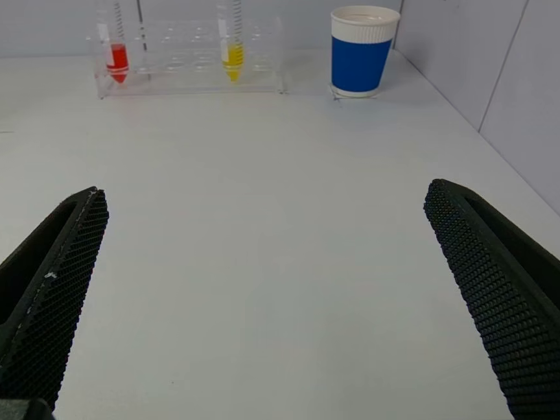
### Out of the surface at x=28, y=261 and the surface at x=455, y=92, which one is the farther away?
The surface at x=455, y=92

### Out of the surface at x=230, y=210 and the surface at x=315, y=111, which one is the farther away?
The surface at x=315, y=111

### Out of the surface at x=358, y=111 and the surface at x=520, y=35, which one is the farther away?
The surface at x=358, y=111

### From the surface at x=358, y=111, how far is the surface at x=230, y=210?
0.235 metres

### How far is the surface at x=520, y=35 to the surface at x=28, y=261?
0.448 metres

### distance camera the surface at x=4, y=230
0.314 metres

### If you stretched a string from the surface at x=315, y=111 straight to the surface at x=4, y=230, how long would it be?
0.346 metres

